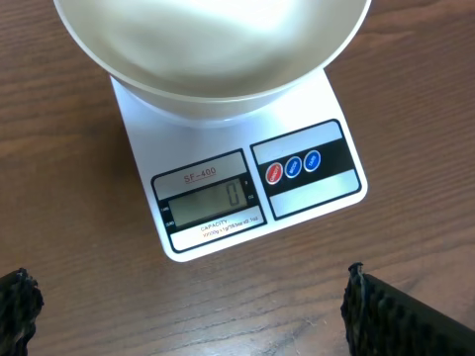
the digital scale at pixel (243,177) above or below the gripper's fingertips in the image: Above.
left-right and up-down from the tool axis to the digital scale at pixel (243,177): Right: 36 mm and down: 26 mm.
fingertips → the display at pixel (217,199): 129 mm.
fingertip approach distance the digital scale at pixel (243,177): 131 mm.
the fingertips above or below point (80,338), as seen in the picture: Above.
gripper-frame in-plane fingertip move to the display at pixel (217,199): Right: 18 mm and down: 38 mm.
